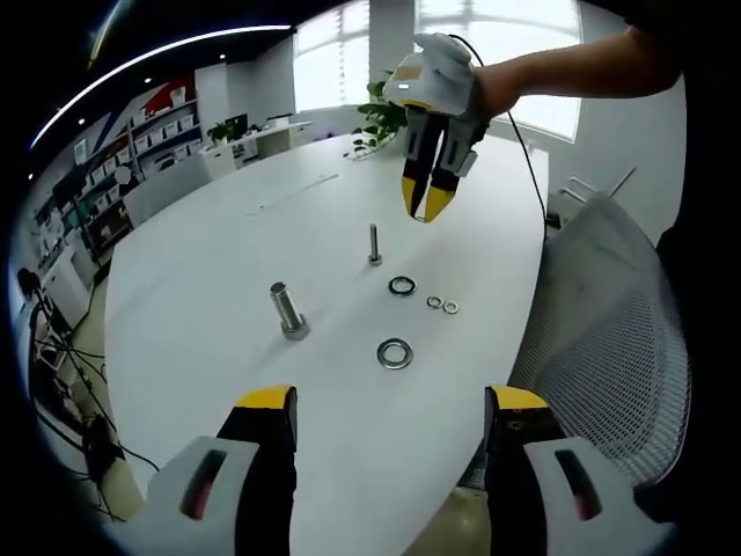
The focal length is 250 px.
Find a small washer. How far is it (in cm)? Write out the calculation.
Location: (391, 342)
Opposite edges: (376, 353), (412, 353)
Size in pixels = 412 - 376 = 36 px
Real size: about 3.7 cm
Distance from the camera = focal length * real size / size in pixels = 250 * 3.7 / 36 = 25.7 cm
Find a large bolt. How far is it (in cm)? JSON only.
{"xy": [294, 324], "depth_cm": 24.8}
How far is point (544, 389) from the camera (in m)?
0.185
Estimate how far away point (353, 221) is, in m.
0.450
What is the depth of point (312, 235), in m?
0.416
